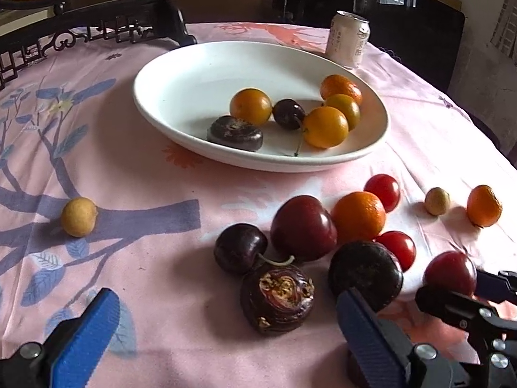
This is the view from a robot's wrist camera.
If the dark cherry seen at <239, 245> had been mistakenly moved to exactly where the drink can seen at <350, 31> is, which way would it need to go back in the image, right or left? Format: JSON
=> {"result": "left"}
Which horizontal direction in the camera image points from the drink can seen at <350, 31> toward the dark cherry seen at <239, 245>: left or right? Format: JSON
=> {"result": "left"}
